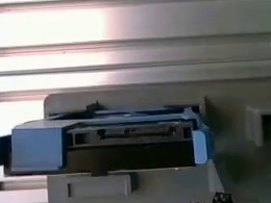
Checking: how far is the disk at (104, 139) from my camera right now?
22.0 cm

Is the spot at (86, 1) located more distant from the camera compared to the spot at (59, 128)? True or false?
true

Say the depth of the spot at (163, 184).
36.7 cm

Estimate the camera's range to the spot at (86, 199).
37.3 cm

how far away is the spot at (234, 157) from the camera in this shot
35.9 cm

distance camera the spot at (216, 47)
36.1 cm

Camera-to-spot at (204, 184) range?
36.3 cm

